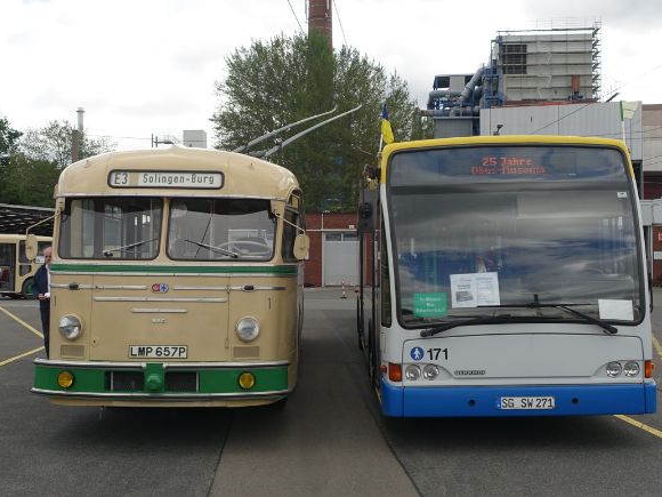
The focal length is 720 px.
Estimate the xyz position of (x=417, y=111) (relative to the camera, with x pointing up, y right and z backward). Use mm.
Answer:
(8583, 5397, -44991)

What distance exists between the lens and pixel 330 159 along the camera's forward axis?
4247cm

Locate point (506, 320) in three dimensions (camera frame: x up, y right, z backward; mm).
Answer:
(-621, 1513, -6210)

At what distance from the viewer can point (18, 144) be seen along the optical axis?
72138 millimetres

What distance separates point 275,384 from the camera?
21.0ft

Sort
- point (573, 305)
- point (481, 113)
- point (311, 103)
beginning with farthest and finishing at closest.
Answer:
point (481, 113) → point (311, 103) → point (573, 305)

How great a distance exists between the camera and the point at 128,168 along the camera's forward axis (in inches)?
262

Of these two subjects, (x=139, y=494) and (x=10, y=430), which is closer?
(x=139, y=494)

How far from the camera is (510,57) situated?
67.0 metres

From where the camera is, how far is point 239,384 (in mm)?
6297

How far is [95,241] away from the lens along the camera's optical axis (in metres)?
6.64

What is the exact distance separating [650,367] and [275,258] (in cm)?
348

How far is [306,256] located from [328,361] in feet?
17.5

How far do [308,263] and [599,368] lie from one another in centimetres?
3347

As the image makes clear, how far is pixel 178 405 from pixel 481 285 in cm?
284

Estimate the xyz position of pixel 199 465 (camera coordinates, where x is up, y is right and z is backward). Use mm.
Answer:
(-1823, -1108, -6017)

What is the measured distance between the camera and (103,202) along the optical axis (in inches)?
263

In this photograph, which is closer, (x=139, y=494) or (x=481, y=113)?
(x=139, y=494)

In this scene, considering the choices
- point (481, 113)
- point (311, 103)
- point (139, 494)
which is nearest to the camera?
point (139, 494)

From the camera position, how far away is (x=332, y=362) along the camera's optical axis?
12.2m

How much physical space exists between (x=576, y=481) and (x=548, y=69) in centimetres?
6686

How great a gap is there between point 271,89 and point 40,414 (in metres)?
38.5

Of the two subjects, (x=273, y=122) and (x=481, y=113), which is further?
(x=481, y=113)
